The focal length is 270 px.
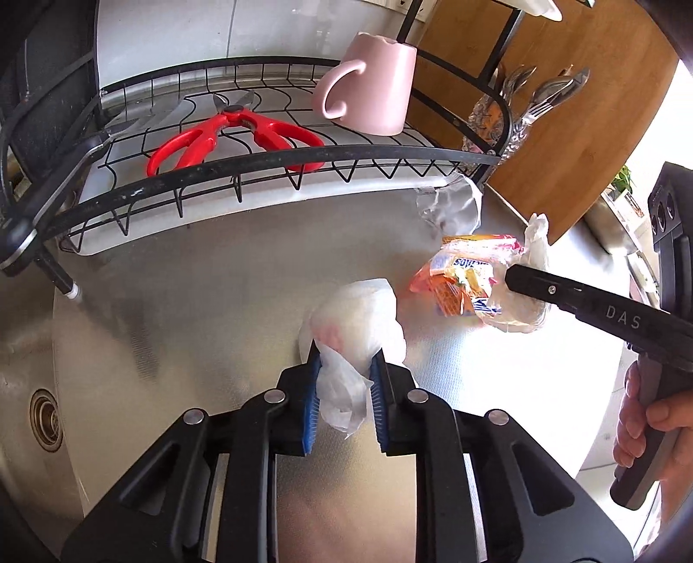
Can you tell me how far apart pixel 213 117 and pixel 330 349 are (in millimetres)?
204

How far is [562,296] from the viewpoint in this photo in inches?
4.34

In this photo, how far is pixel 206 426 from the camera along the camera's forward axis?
0.061m

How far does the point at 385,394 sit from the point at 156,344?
0.134 meters

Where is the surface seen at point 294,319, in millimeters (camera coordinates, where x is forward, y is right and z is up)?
(162, -32, -25)

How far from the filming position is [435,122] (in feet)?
1.101

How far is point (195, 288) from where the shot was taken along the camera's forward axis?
5.99 inches

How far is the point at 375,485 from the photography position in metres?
0.118

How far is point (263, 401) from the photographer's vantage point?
2.88 inches

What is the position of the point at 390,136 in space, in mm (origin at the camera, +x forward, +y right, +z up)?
(244, 44, 146)

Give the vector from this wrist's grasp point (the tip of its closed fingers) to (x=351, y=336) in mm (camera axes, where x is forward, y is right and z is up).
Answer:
(-19, 2, 10)

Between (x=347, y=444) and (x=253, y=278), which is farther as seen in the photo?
(x=253, y=278)

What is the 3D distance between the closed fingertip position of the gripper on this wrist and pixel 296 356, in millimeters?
36

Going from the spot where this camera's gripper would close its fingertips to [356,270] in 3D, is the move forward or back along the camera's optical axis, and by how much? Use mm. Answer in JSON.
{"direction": "forward", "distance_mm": 64}

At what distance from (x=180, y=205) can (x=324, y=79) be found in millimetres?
157

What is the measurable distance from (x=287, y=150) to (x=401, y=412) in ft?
0.420

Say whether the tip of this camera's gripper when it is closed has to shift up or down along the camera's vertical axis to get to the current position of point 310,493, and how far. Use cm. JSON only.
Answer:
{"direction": "down", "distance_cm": 8.0}

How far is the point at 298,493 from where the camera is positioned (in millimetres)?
106

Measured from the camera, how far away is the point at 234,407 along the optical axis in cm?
12.3

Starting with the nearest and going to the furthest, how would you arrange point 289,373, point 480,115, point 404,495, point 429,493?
point 429,493 < point 289,373 < point 404,495 < point 480,115

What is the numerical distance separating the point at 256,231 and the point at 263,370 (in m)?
0.102

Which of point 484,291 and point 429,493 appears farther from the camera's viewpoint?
point 484,291

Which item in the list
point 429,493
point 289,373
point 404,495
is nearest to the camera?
point 429,493

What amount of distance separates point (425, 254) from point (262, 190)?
0.465 feet

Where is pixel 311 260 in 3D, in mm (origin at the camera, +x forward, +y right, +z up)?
(188, -26, 13)

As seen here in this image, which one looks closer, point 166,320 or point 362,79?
point 166,320

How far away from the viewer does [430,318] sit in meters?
0.190
